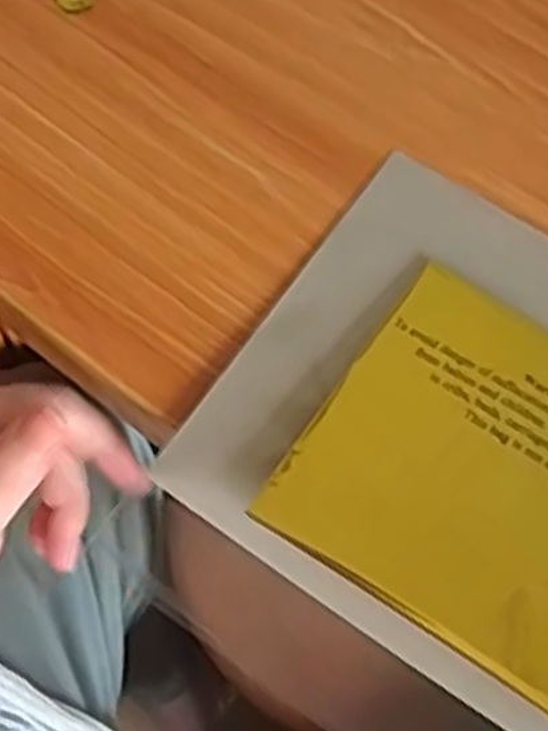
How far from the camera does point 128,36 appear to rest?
0.409 m

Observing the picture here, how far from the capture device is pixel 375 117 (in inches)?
15.71

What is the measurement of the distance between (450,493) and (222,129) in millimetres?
165

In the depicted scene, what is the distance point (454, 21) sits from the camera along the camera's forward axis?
0.422 m

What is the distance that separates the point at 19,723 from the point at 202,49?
0.344 metres

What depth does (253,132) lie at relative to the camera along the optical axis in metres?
0.392

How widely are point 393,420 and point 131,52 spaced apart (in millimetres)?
187

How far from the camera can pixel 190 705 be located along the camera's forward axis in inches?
38.71

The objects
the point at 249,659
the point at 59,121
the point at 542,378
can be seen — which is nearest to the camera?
the point at 542,378

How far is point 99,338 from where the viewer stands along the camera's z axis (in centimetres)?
36.1

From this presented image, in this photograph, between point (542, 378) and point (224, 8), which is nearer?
point (542, 378)

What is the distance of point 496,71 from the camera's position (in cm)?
41.4

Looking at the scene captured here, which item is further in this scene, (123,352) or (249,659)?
(249,659)

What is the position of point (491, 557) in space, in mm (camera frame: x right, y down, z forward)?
(69, 61, 327)

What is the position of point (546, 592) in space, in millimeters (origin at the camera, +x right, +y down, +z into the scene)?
(85, 71, 323)

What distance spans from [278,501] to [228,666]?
1.120ft

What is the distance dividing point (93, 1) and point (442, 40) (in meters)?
0.147

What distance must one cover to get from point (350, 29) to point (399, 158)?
66 mm

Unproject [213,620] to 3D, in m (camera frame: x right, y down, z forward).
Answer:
(-0.038, 0.160, 0.640)

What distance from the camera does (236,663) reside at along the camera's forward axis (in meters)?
0.633

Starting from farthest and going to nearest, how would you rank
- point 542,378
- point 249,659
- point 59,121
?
point 249,659, point 59,121, point 542,378

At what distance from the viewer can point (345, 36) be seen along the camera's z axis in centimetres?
41.4
